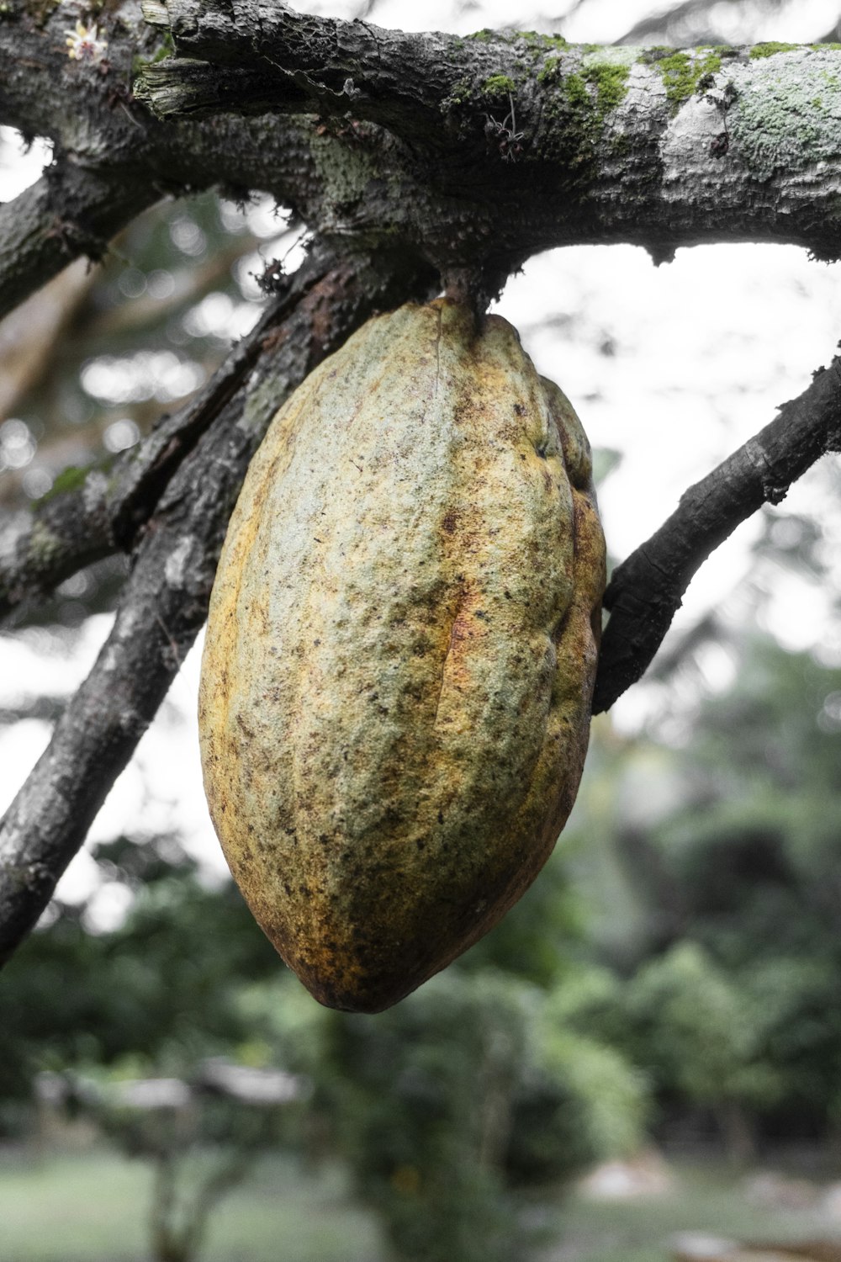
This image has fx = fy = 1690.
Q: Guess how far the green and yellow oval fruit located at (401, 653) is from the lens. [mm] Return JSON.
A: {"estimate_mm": 410}
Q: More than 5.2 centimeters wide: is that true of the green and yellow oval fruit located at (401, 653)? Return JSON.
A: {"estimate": true}
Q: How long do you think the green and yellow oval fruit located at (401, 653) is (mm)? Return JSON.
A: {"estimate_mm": 175}
